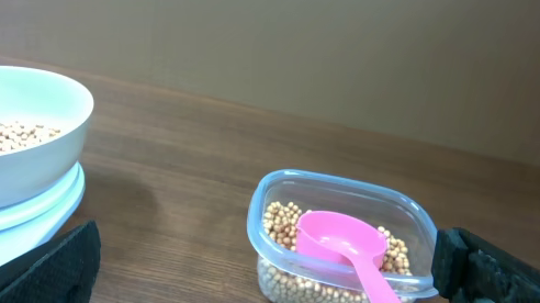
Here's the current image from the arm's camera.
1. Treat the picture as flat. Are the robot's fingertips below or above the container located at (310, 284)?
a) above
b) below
a
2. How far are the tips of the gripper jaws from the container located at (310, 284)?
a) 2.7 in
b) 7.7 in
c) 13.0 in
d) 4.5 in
b
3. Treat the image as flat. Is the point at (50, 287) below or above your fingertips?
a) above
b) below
b
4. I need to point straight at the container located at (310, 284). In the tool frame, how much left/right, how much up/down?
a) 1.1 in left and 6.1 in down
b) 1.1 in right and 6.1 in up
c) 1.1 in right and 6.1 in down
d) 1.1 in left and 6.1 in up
c
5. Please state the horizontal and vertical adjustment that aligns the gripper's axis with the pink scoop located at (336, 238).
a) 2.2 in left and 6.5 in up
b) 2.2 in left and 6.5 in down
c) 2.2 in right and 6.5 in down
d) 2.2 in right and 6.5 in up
c
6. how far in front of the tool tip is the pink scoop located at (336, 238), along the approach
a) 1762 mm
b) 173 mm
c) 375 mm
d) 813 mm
b
